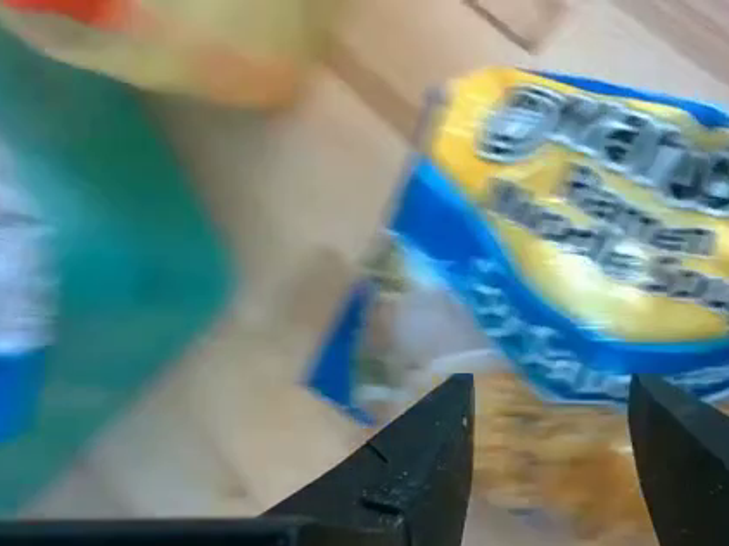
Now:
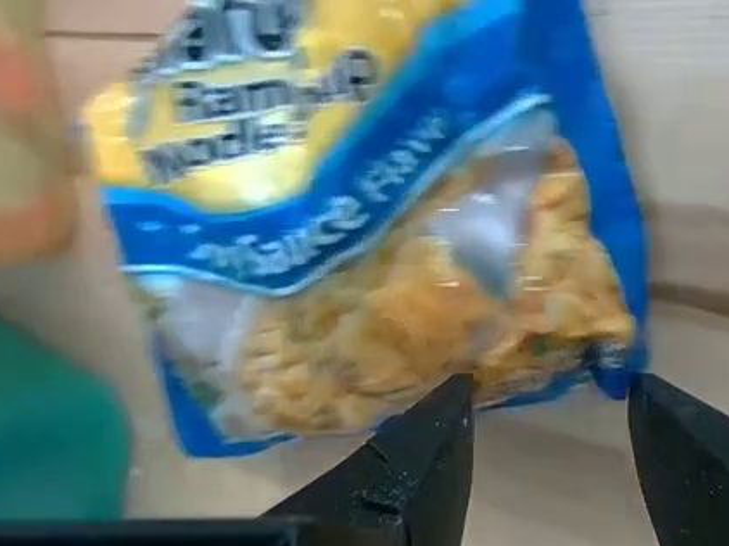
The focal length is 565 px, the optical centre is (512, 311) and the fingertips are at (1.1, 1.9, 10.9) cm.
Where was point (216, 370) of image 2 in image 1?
[410, 371]
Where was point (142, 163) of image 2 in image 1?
[487, 182]
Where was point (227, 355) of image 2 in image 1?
[433, 370]
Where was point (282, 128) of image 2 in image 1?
[635, 266]
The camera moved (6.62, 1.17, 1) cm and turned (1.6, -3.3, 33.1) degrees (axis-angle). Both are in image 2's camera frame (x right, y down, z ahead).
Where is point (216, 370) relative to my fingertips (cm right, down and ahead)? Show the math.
Same point in image 1: (410, 371)
Lens distortion: small
With the camera's turn undone = (410, 371) rotated by (-1.6, 3.3, -33.1) degrees = (495, 423)
Disparity in x = 495 - 216 = 279 px
Pixels from centre = 495 - 512 = -17 px
Depth = (focal length × move right - pixels from centre × move ahead) / disparity = (565 × 6.62 - (-17) × 1) / 279 = (3740.3 - (-17)) / 279 = 3757.3 / 279 = 13.5 cm
Right of the camera = (x - centre x) × depth / focal length = (216 - 512) × 13.5 / 565 = -7.1 cm
Down from the camera = (y - centre y) × depth / focal length = (370 - 311) × 13.5 / 565 = 1.4 cm
Offset = (right, down, depth) - fingertips = (-7.1, 1.4, 13.5) - (1.1, 1.9, 10.9) = (-8.2, -0.5, 2.6) cm
Would closing now pinch that exact spot? no
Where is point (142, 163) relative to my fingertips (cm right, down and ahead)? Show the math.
Same point in image 1: (487, 182)
Lens distortion: small
With the camera's turn undone = (487, 182) rotated by (-1.6, 3.3, -33.1) degrees = (457, 223)
Disparity in x = 457 - 142 = 315 px
Pixels from centre = 457 - 512 = -55 px
Depth = (focal length × move right - pixels from centre × move ahead) / disparity = (565 × 6.62 - (-55) × 1) / 315 = (3740.3 - (-55)) / 315 = 3795.3 / 315 = 12.0 cm
Right of the camera = (x - centre x) × depth / focal length = (142 - 512) × 12.0 / 565 = -7.9 cm
Down from the camera = (y - centre y) × depth / focal length = (163 - 311) × 12.0 / 565 = -3.1 cm
Offset = (right, down, depth) - fingertips = (-7.9, -3.1, 12.0) - (1.1, 1.9, 10.9) = (-9.0, -5.0, 1.1) cm
Would closing now pinch that exact spot? no
